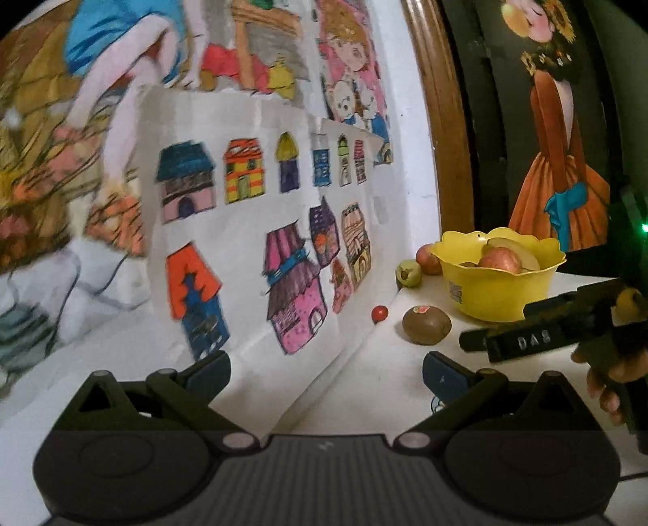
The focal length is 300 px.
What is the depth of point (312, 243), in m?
0.293
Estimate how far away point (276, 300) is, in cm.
25.5
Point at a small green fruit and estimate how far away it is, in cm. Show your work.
Location: (408, 272)
Opposite edges: (409, 259), (409, 288)
Apparent size = 288 - 259 = 29 px
True size ≈ 5.6 cm
Depth = focal length × true size / apparent size = 300 × 5.6 / 29 = 57.9 cm
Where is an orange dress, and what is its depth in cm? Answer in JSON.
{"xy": [562, 186], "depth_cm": 74.9}
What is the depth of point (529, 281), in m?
0.317
